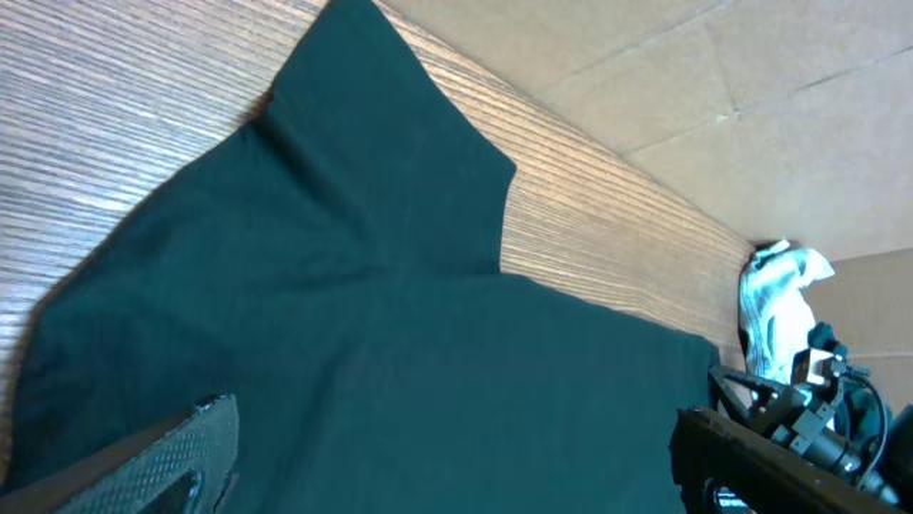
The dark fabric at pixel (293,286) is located 15 centimeters from the end effector's fingertips.
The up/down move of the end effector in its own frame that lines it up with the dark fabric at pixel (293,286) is 4 centimeters down.
